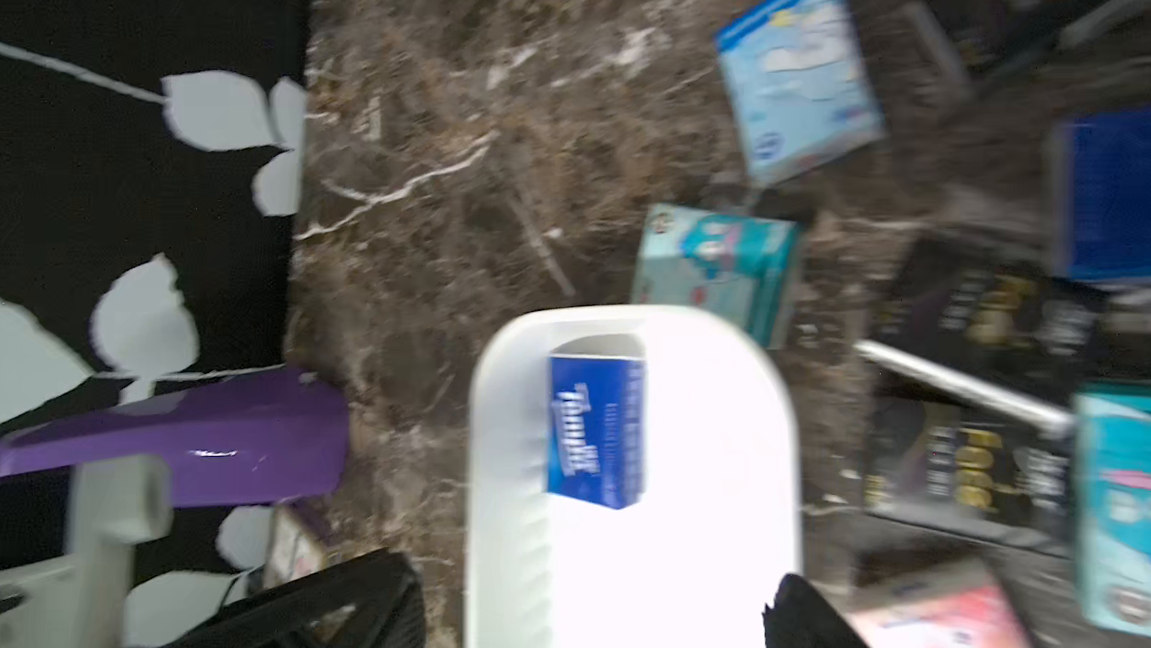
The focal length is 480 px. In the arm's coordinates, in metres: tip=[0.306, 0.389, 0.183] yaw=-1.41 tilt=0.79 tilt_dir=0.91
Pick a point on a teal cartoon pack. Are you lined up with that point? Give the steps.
Teal cartoon pack: at (716, 263)
Going straight down, the gripper lands at: (787, 456)
Offset right in the picture ≈ -0.024 m
Offset up in the picture ≈ 0.086 m
Picture right, in the arm's axes = (cos(yaw), sin(yaw)) = (cos(-1.41), sin(-1.41)) = (0.160, -0.987)
Picture up, in the arm's axes = (-sin(yaw), cos(yaw)) = (0.987, 0.160)
Move = offset right × picture right + offset up × picture up = -0.024 × (0.160, -0.987) + 0.086 × (0.987, 0.160) = (0.081, 0.037) m
Goal = tip + move = (0.306, 0.389) + (0.081, 0.037) = (0.387, 0.426) m
Distance to move = √(0.081² + 0.037²) = 0.089 m
Lined up (within 0.02 m)? 0.089 ≥ 0.02, so no
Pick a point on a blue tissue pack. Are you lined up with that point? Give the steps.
Blue tissue pack: at (792, 63)
Going straight down, the gripper lands at: (787, 456)
Offset right in the picture ≈ 0.013 m
Offset up in the picture ≈ 0.167 m
Picture right, in the arm's axes = (cos(yaw), sin(yaw)) = (cos(-1.41), sin(-1.41)) = (0.160, -0.987)
Picture up, in the arm's axes = (-sin(yaw), cos(yaw)) = (0.987, 0.160)
Move = offset right × picture right + offset up × picture up = 0.013 × (0.160, -0.987) + 0.167 × (0.987, 0.160) = (0.167, 0.014) m
Goal = tip + move = (0.306, 0.389) + (0.167, 0.014) = (0.473, 0.403) m
Distance to move = √(0.167² + 0.014²) = 0.168 m
Lined up (within 0.02 m)? 0.168 ≥ 0.02, so no
